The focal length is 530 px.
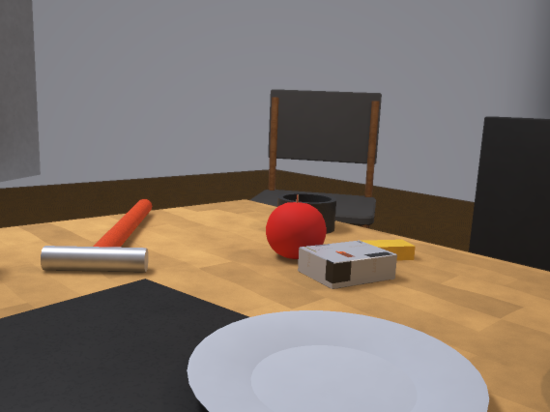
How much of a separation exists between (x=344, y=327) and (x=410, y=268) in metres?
0.240

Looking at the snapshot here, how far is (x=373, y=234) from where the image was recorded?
81.3 cm

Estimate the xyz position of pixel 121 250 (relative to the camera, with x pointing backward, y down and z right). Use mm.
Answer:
(-580, 48, -168)

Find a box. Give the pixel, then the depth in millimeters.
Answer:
(346, 264), 561 millimeters

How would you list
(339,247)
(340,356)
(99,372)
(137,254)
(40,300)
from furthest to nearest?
1. (339,247)
2. (137,254)
3. (40,300)
4. (340,356)
5. (99,372)

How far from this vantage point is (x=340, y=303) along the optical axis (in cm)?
52.0

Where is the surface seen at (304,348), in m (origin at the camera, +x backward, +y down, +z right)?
(-0.408, 0.110, 0.023)

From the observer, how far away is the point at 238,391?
0.334 meters

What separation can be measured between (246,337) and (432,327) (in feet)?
0.571

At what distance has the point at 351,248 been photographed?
0.614m

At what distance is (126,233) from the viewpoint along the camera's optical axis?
68.7 centimetres

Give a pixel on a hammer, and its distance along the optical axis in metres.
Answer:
(101, 250), 0.578 metres

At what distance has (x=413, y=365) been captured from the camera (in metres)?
0.381

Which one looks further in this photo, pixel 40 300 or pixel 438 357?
pixel 40 300

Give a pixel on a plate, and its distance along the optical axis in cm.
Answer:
[336,382], 35.9 cm

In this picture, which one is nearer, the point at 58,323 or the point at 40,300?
the point at 58,323

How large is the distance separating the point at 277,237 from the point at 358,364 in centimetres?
26.8

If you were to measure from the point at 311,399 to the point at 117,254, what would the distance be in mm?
316

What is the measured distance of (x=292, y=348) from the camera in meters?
0.407

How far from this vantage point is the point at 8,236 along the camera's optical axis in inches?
28.12
